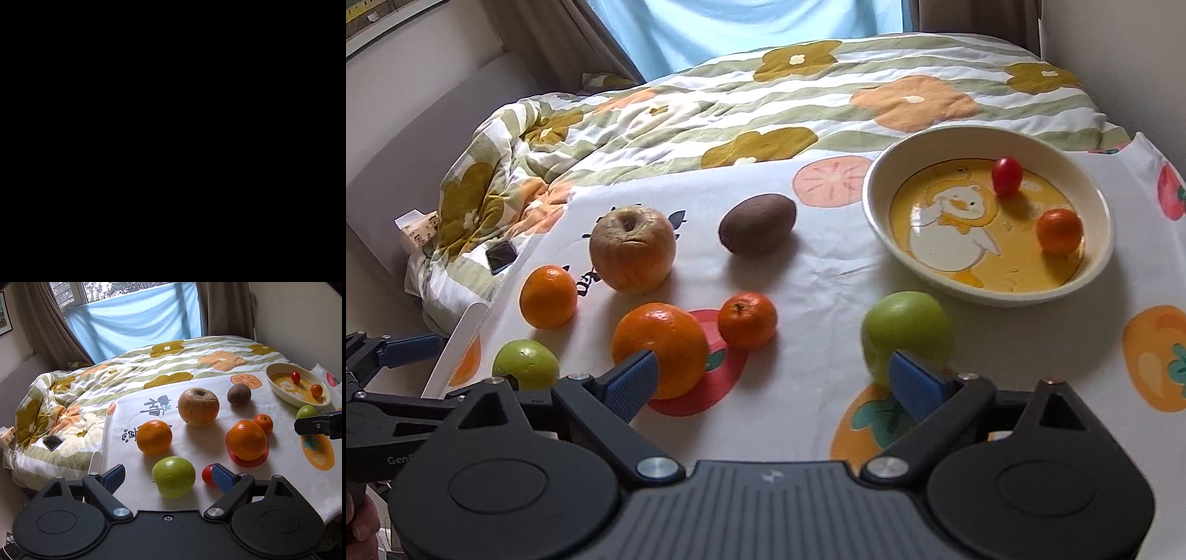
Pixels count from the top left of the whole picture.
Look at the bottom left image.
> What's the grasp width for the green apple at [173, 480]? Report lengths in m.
0.050
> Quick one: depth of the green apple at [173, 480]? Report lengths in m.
0.180
